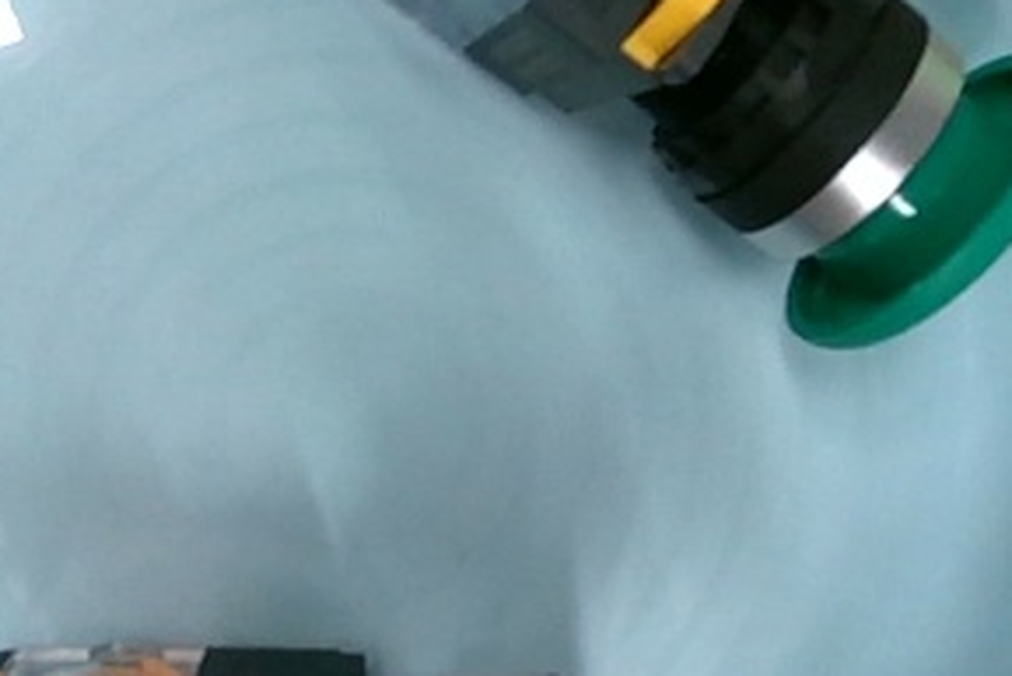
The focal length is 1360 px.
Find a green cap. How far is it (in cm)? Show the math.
Position in the image: (919, 250)
Opposite edges: (907, 182), (993, 260)
Apparent span = sqrt((993 - 907)^2 + (260 - 182)^2) = 116 px
Actual span ≈ 1.2 cm
Depth = focal length * actual span / apparent span = 1360 * 1.2 / 116 = 14.1 cm
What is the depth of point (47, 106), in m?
0.16
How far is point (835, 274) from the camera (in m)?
0.15
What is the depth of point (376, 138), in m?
0.16
